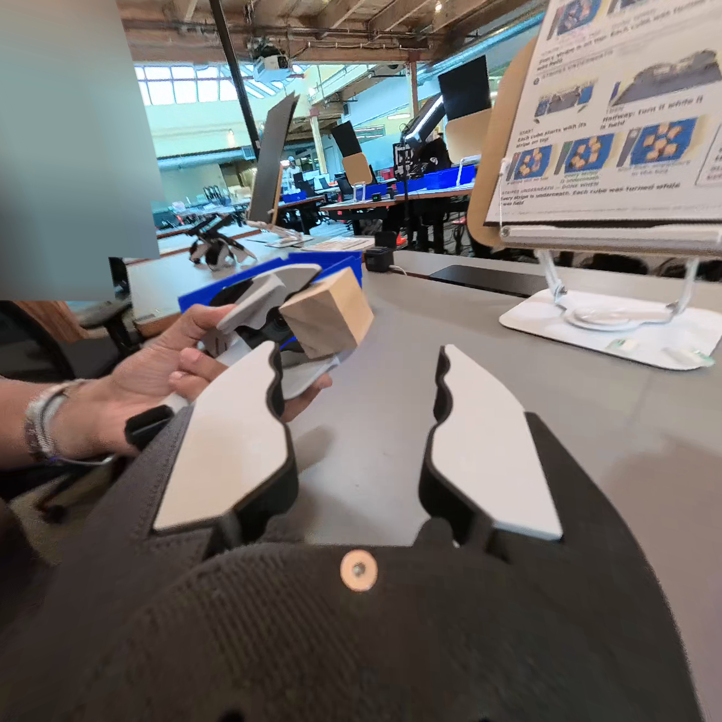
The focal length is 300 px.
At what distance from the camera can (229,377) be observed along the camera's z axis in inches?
4.05

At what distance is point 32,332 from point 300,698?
1.115 metres

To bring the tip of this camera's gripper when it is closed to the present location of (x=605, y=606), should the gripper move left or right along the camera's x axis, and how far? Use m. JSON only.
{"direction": "right", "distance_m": 0.041}

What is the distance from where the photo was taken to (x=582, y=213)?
0.322 metres

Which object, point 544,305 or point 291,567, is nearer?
point 291,567

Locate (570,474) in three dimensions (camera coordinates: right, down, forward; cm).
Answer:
(5.0, 2.7, 7.2)

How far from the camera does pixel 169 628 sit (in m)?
0.044

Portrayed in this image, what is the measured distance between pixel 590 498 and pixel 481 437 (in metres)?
0.025

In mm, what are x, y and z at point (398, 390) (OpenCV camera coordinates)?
(47, 36, 374)

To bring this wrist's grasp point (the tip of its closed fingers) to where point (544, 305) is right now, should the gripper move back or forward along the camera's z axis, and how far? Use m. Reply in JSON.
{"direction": "forward", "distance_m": 0.345}

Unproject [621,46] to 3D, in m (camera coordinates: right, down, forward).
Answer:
(0.255, -0.308, 0.296)

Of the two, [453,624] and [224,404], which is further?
[224,404]

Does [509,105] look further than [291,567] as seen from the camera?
Yes

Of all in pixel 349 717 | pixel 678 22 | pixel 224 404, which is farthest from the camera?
pixel 678 22

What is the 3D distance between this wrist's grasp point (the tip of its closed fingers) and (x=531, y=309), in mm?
440

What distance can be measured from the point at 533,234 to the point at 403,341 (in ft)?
0.709

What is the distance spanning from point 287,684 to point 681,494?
1.000ft

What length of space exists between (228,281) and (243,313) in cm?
47.0

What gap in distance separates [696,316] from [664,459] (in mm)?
279

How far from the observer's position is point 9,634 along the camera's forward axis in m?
0.196

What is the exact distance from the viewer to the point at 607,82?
304mm

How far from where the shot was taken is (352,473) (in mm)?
280

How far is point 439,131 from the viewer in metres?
3.073

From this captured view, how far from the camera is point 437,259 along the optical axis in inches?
32.41

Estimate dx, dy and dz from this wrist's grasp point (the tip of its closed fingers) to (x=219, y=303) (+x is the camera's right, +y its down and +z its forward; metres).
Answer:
(-0.107, -0.037, 0.086)

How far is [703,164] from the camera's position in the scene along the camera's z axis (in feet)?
0.843

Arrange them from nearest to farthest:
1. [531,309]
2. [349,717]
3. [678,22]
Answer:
1. [349,717]
2. [678,22]
3. [531,309]
